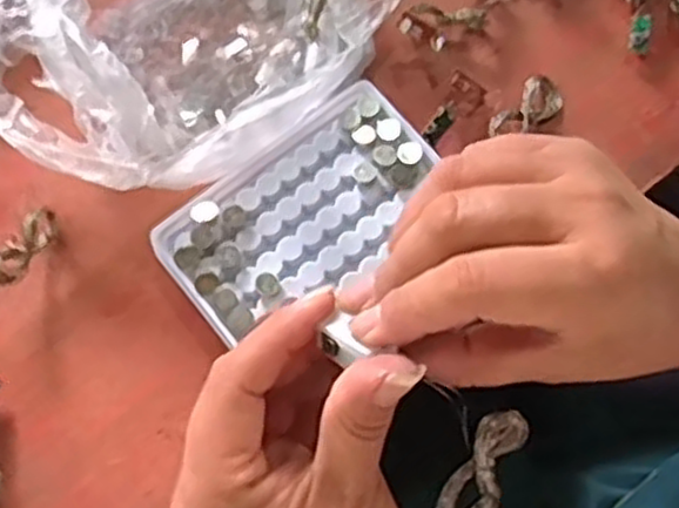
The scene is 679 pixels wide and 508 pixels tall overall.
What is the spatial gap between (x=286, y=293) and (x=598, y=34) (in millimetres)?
221

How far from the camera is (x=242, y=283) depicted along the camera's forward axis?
39.4cm

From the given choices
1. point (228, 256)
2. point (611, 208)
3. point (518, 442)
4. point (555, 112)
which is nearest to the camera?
point (611, 208)

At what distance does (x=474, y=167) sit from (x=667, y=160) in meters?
0.20

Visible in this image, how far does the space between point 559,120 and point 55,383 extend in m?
0.28

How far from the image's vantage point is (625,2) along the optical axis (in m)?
0.45

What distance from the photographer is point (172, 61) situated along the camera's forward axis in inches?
18.04

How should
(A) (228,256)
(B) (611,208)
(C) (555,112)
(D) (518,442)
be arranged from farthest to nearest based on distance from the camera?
(C) (555,112) > (A) (228,256) > (D) (518,442) > (B) (611,208)

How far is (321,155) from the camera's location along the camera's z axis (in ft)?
1.35

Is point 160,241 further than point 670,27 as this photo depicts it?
No

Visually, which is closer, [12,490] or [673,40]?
[12,490]

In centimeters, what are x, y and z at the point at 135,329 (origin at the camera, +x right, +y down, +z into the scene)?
(-9.5, 3.5, 41.4)

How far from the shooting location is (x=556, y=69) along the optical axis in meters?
0.44

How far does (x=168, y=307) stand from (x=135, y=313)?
0.02 m

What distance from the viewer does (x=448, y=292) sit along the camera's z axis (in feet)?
0.82

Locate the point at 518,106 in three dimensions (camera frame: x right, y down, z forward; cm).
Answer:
(9.3, -7.7, 43.3)

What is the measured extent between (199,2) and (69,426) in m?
0.23

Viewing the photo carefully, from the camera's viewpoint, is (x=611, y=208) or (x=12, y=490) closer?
(x=611, y=208)

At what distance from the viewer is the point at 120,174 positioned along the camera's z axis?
1.283ft

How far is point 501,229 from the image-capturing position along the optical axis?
251mm

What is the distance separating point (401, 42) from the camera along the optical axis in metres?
0.45

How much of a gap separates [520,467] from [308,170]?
21.7cm

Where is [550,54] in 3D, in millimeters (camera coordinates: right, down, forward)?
(113, -107, 446)
